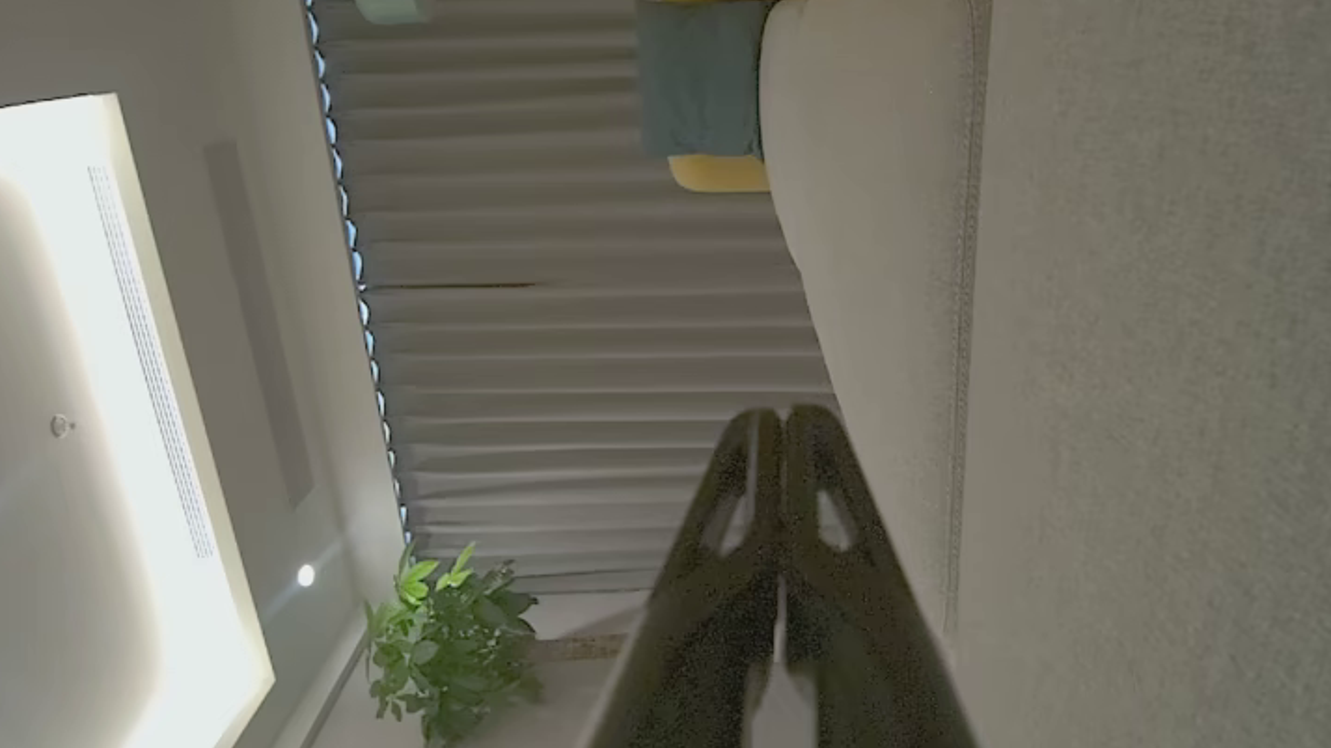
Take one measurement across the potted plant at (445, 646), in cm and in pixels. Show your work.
Physical size ≈ 68.0 cm
Edges: (378, 705), (513, 588)
Apparent size = sqrt((513 - 378)^2 + (705 - 588)^2) = 179 px
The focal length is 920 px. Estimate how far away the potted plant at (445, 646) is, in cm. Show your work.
Depth = focal length * physical size / apparent size = 920 * 68.0 / 179 = 349.5 cm
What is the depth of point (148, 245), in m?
3.002
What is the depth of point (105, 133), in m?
2.861
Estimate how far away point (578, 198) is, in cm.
384.3
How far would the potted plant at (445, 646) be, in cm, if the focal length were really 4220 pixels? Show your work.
Depth = focal length * physical size / apparent size = 4220 * 68.0 / 179 = 1603.1 cm
